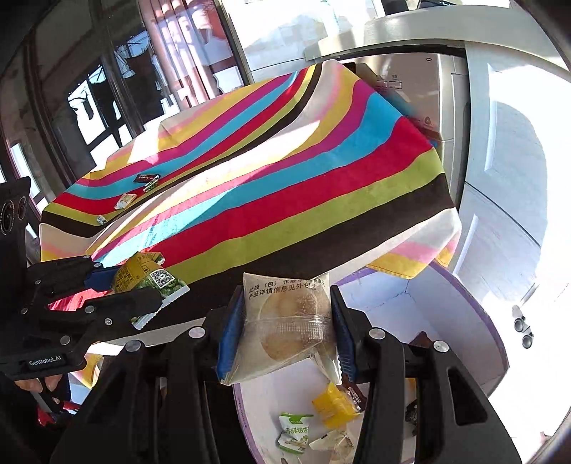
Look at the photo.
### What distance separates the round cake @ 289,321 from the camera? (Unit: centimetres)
About 8.7 cm.

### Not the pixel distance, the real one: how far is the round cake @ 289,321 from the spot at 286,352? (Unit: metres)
About 0.013 m, straight-line.

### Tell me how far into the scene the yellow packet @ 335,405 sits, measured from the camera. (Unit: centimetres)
Close to 23.2 cm.

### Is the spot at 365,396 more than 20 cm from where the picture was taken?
Yes.

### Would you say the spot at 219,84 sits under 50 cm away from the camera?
No.

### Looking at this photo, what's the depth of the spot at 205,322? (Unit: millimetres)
88 mm.

